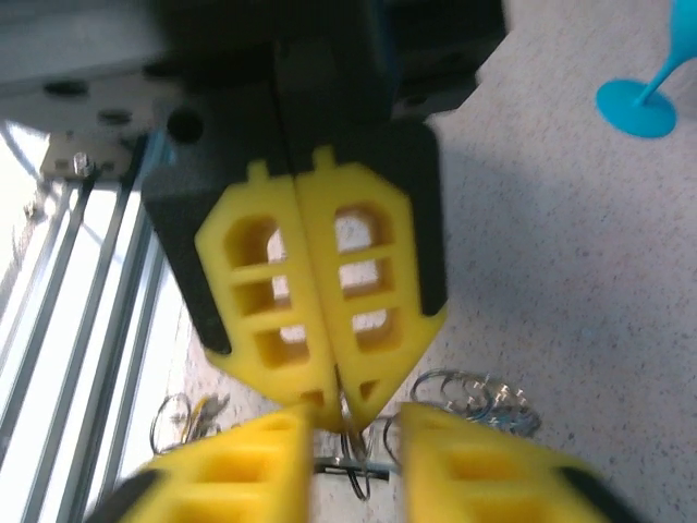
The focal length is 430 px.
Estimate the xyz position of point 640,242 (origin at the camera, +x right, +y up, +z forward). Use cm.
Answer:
(22.8, 1.8, 33.1)

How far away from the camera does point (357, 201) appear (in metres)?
0.078

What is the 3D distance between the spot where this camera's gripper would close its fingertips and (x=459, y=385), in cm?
20.0

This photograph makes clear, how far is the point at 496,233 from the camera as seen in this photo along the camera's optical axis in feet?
1.077

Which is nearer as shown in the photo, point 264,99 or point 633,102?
point 264,99

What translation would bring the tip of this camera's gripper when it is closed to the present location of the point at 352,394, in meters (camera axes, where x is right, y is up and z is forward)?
(-0.001, 0.006, 0.001)

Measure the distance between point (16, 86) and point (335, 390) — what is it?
0.079 metres

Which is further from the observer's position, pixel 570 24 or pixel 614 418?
pixel 570 24

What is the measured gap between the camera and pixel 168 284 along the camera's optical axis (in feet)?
0.984

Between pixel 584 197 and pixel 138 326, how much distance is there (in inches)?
13.94

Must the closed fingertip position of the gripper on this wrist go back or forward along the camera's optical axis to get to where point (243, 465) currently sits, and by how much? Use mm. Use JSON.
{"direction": "back", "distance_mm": 21}

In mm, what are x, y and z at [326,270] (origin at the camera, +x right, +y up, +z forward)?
(-5, -1, 82)

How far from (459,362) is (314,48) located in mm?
248

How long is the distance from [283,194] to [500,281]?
0.870 feet

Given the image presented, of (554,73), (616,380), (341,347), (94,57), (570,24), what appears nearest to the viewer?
(94,57)

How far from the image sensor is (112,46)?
65 mm

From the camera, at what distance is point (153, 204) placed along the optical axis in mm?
75

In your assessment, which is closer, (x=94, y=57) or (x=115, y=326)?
(x=94, y=57)

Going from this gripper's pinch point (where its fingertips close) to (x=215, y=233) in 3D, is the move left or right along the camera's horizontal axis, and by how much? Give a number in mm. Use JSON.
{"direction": "left", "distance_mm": 26}

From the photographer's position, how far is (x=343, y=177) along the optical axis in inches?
2.98

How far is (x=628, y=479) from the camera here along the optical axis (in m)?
0.255

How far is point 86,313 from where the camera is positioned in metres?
0.286

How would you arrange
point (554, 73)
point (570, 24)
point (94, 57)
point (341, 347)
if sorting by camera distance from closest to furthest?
1. point (94, 57)
2. point (341, 347)
3. point (554, 73)
4. point (570, 24)

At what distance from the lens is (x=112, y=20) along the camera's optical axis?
6.4 cm

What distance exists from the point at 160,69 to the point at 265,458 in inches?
2.55

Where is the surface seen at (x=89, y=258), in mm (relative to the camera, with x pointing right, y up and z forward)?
(-187, 5, 303)

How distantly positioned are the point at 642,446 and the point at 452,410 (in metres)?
0.120
